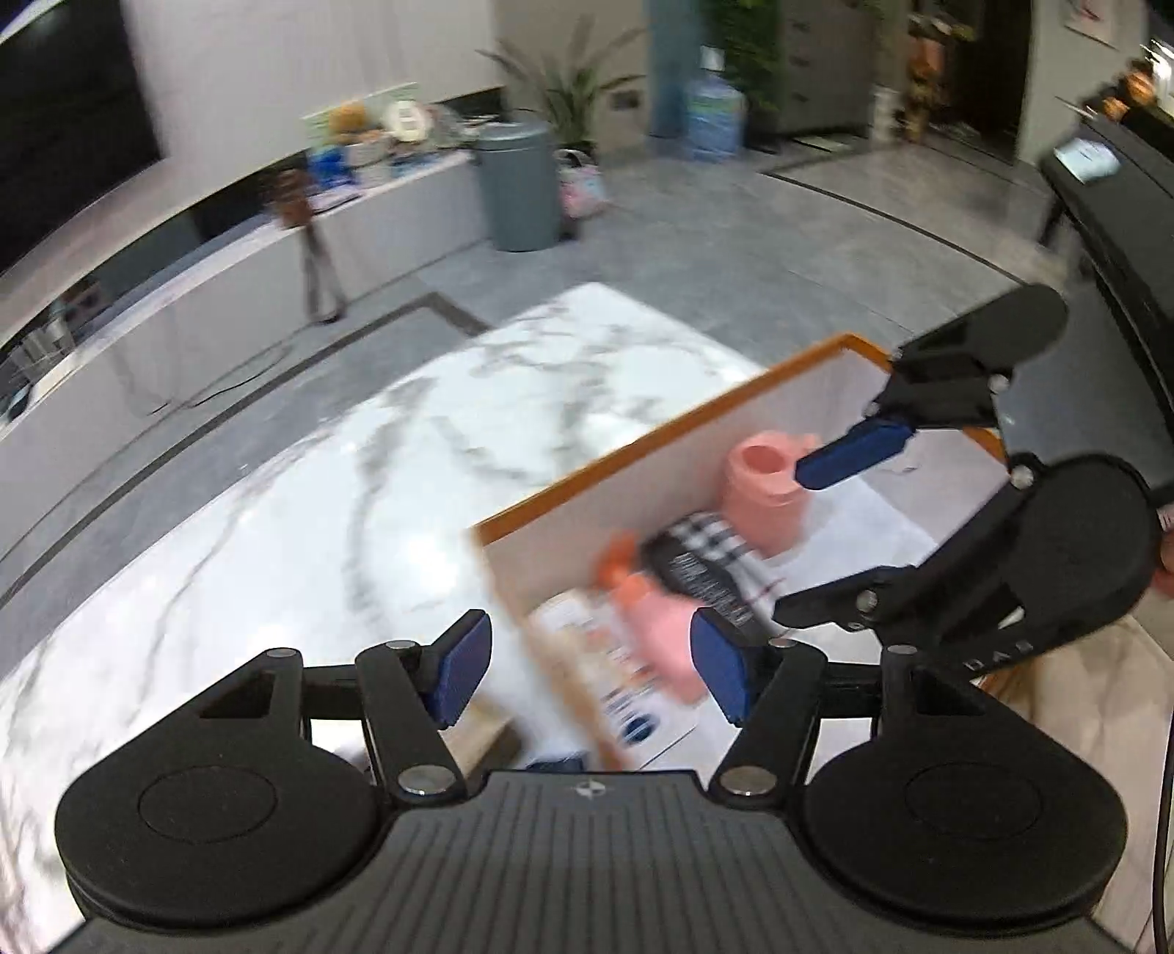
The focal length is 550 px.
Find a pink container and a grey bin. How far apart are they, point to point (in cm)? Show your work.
Pink container: pixel (764, 505), depth ~ 31.7 cm
Grey bin: pixel (515, 153), depth ~ 134.9 cm
Gap in the image plane ~ 102.3 cm
Depth gap = 134.9 - 31.7 = 103.2 cm
Distance = sqrt(gap in the image plane**2 + depth gap**2) = sqrt(102.3**2 + 103.2**2) = 145.3 cm
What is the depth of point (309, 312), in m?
1.430
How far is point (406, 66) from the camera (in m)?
1.320
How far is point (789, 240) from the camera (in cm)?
155.0
